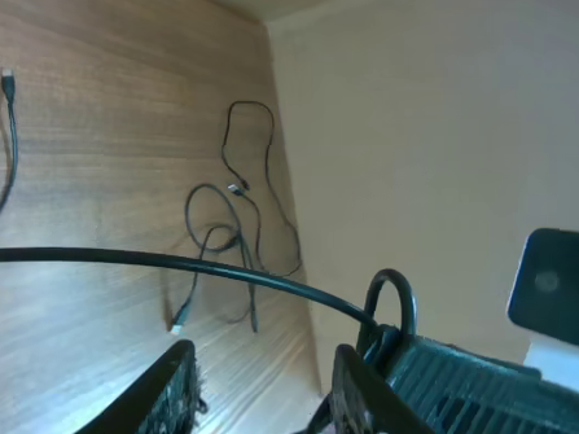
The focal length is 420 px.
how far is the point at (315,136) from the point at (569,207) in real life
It comes to 43.7 centimeters.

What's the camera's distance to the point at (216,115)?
Somewhere near 64.8 centimeters.

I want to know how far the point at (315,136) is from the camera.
The depth is 81.9 centimeters.

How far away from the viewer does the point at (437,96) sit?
Around 72.0 centimeters.

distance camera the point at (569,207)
Roughly 66.8 centimeters.

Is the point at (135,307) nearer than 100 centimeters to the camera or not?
Yes

